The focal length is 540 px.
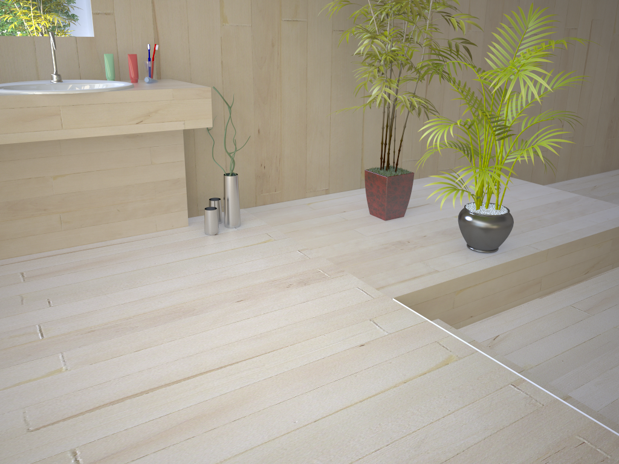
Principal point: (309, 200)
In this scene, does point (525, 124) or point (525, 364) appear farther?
point (525, 124)

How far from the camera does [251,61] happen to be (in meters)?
3.01

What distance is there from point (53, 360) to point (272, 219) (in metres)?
1.53

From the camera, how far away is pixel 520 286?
2.61 m

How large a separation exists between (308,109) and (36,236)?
65.5 inches

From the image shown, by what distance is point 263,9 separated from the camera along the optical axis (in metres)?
2.97

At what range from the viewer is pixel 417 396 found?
1.55m

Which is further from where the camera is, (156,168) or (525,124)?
(525,124)

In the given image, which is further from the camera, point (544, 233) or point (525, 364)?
point (544, 233)

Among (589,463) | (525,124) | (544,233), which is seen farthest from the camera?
(525,124)

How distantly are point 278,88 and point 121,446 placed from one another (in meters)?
2.23

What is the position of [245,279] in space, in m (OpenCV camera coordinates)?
(-0.27, 0.34, 2.28)

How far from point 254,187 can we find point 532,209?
169 cm

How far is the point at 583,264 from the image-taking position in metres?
2.88

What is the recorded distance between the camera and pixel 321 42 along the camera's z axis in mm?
3226

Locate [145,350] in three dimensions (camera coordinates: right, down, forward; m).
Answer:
(-0.54, 0.50, 1.76)

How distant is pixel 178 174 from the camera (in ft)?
9.20

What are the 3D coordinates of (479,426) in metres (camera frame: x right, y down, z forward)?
(0.45, 0.60, 1.43)

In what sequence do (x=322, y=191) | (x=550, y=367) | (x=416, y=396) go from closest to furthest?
(x=416, y=396) → (x=550, y=367) → (x=322, y=191)

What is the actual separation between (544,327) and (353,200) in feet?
4.49

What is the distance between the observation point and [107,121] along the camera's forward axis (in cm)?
216

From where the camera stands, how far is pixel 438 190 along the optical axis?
8.10ft

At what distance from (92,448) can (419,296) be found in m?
1.35
